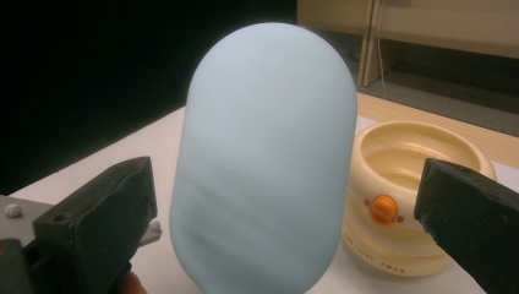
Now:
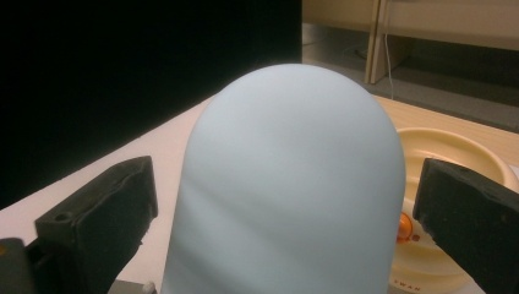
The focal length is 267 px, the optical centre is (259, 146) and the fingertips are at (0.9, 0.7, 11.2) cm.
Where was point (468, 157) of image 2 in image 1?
[449, 148]
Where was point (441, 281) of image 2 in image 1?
[423, 262]
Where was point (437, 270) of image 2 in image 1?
[420, 251]
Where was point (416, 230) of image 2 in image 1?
[402, 213]
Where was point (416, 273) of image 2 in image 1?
[401, 255]
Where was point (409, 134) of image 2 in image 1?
[396, 127]
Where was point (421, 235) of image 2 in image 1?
[406, 218]
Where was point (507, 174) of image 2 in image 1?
[484, 163]
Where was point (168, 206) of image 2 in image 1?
[165, 200]
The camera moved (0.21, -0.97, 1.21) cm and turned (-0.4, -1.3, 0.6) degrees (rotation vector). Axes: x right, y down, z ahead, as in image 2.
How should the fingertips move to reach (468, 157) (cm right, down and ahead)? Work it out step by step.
Match in image 1: (449, 148)
Lens distortion: small
With the camera's turn undone = (449, 148) rotated by (0.4, 1.3, -0.6) degrees = (458, 144)
Parallax in y = 144 - 157 = -13 px
Pixels from centre = 144 - 146 = -2 px
Depth = (focal length * move down - pixels from centre * move ahead) / parallax = (267 * (-0.97) - (-2) * 1.21) / (-13) = (-258.99 - (-2.42)) / (-13) = -256.57 / (-13) = 19.7 cm
Right of the camera: about 15.6 cm
Down from the camera: about 0.8 cm
From the fingertips = (right, down, depth) - fingertips = (15.6, 0.8, 19.7) - (0.9, 0.7, 11.2) = (14.7, 0.1, 8.5) cm
Between the fingers? no
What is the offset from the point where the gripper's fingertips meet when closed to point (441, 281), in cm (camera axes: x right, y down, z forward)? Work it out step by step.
Match in image 1: (423, 262)
Lens distortion: small
With the camera's turn undone = (423, 262) rotated by (0.4, 1.3, -0.6) degrees = (432, 260)
Parallax in y = 260 - 281 = -21 px
Pixels from centre = 260 - 146 = 114 px
Depth = (focal length * move down - pixels from centre * move ahead) / parallax = (267 * (-0.97) - 114 * 1.21) / (-21) = (-258.99 - 137.94) / (-21) = -396.93 / (-21) = 18.9 cm
Right of the camera = (x - centre x) * depth / focal length = (441 - 259) * 18.9 / 267 = 12.9 cm
Down from the camera = (y - centre y) * depth / focal length = (281 - 146) * 18.9 / 267 = 9.6 cm
From the fingertips = (right, down, depth) - fingertips = (12.9, 9.6, 18.9) - (0.9, 0.7, 11.2) = (12.0, 8.9, 7.7) cm
Between the fingers? no
